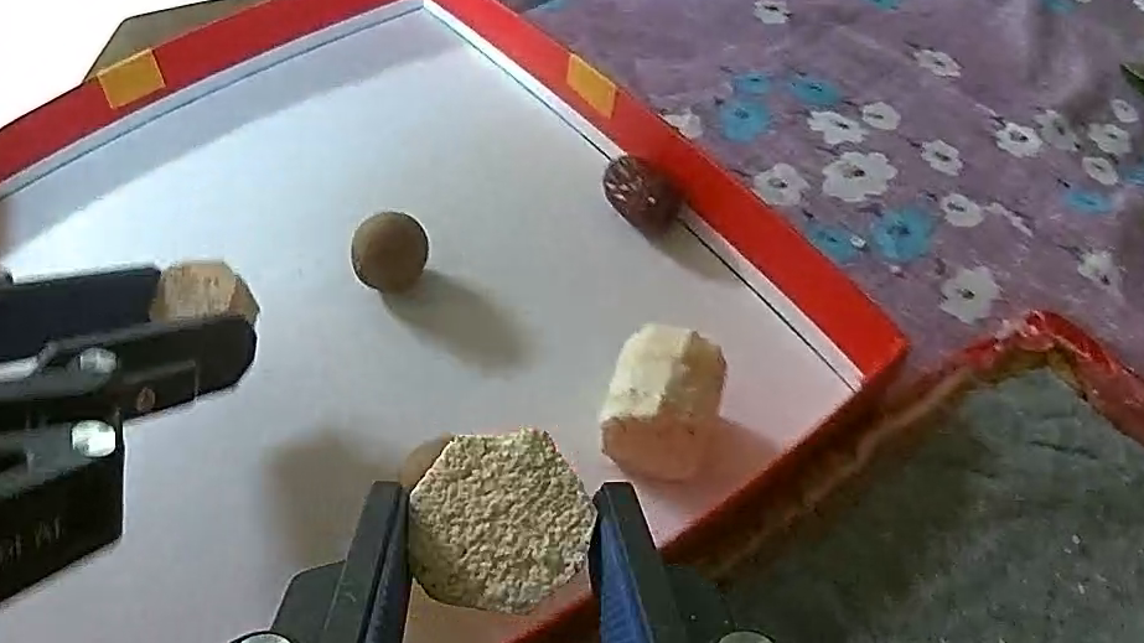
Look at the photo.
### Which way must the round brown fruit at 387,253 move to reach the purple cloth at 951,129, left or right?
Right

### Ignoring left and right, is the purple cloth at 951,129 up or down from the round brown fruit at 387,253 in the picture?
Up

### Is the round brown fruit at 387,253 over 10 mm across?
Yes

